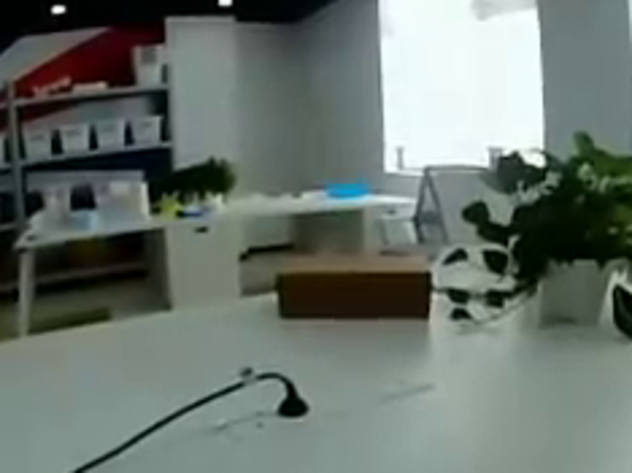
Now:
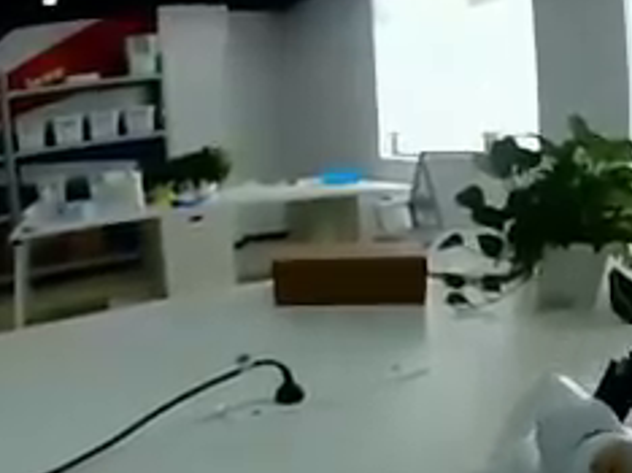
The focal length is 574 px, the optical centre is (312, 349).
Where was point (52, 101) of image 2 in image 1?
[59, 109]
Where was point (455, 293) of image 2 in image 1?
[459, 308]
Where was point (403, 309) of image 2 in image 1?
[407, 324]
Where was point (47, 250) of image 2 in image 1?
[51, 258]
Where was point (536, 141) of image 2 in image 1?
[541, 157]
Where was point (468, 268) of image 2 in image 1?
[473, 284]
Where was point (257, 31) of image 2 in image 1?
[265, 43]
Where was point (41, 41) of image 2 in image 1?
[49, 50]
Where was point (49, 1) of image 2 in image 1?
[58, 9]
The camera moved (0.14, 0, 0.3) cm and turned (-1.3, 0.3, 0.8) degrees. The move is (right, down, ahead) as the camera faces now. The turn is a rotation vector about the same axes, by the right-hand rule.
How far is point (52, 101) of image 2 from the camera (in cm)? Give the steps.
Match in image 1: (59, 109)
Lens distortion: too large to triangulate
Estimated depth ≈ 537.5 cm
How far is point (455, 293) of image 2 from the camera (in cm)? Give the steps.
Match in image 1: (459, 308)
Lens distortion: small
Corrected for the turn = (459, 308) rotated by (1.3, -0.3, -0.8) degrees = (455, 293)
Shift in x = 455 − 455 = 0 px, too small to triangulate
Estimated depth ≈ 100.5 cm
